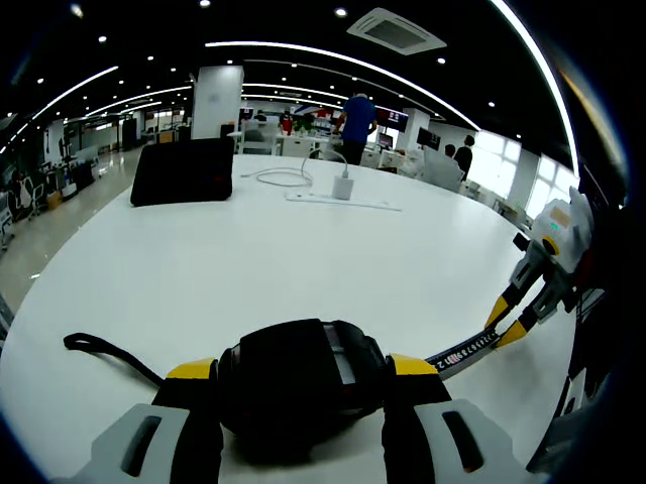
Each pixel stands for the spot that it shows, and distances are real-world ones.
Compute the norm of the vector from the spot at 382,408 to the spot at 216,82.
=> 5.59 m
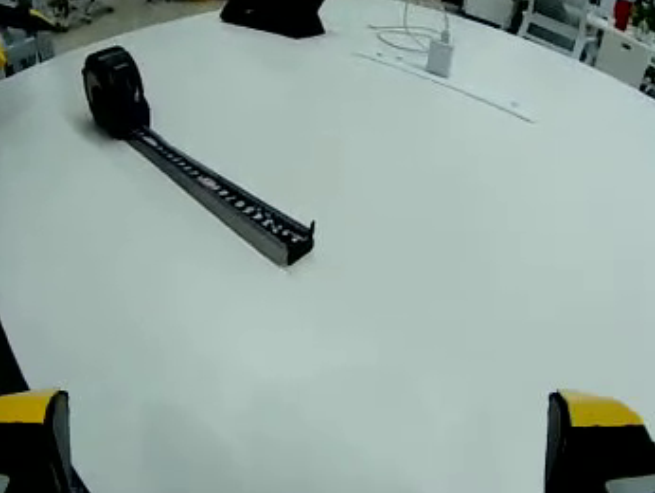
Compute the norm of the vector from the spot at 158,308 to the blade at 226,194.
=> 0.11 m
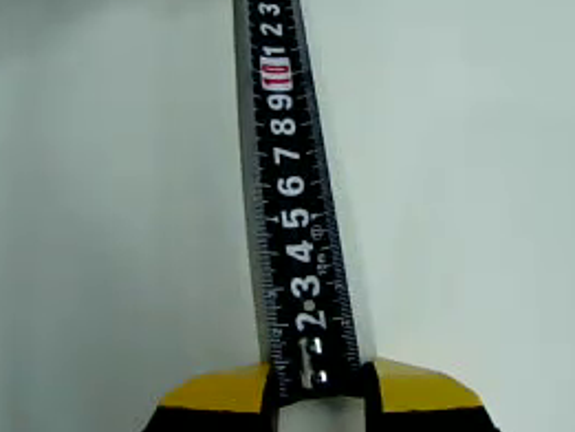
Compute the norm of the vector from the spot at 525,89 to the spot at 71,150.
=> 0.17 m
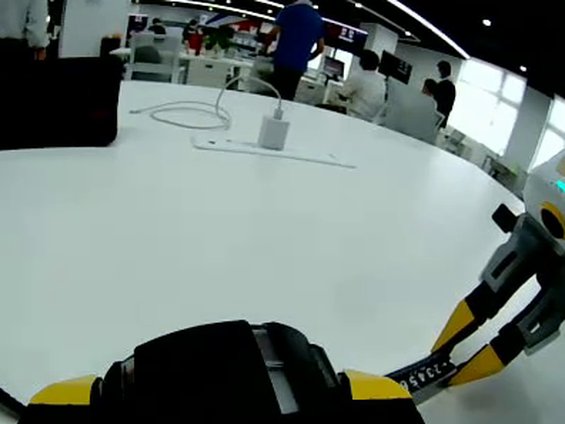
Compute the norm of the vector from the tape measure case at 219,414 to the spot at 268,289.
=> 0.17 m
